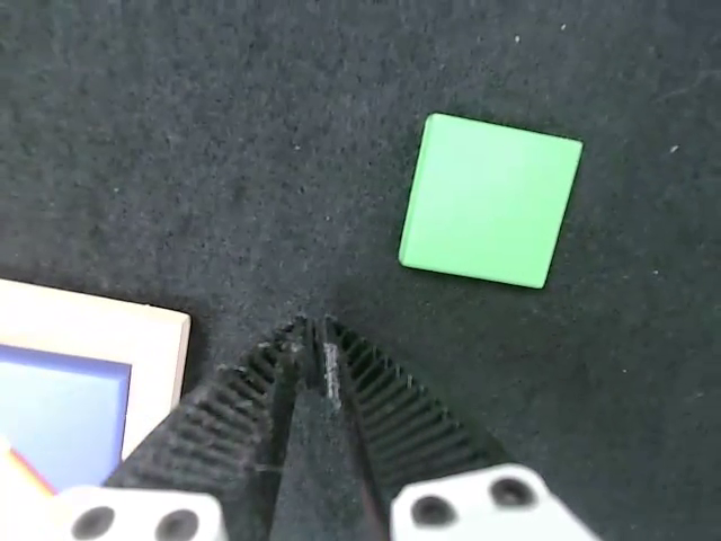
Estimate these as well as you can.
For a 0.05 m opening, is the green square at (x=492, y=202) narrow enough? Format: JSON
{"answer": true}

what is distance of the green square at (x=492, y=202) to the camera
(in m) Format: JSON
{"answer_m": 0.12}

